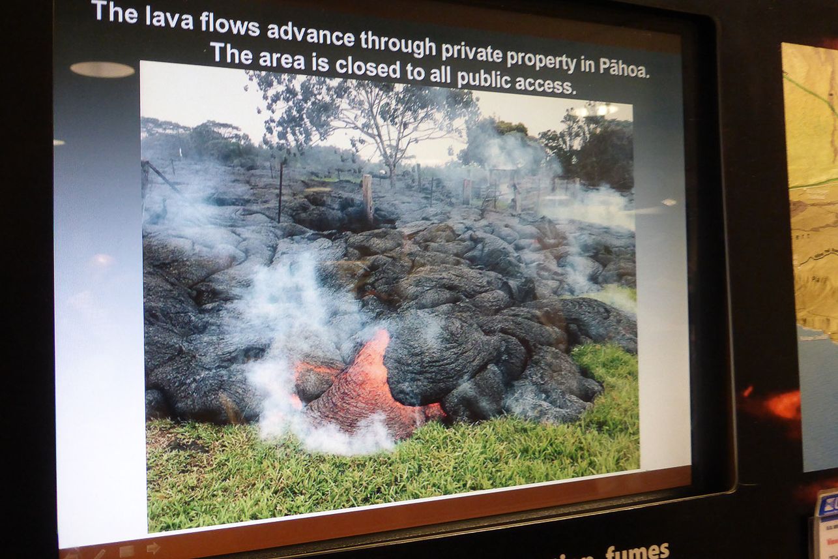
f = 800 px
**What's the actual width across the displayed photograph, in m?**
0.400 m

**Estimate how far from the lens the displayed photograph is. Use m.**
0.659 m

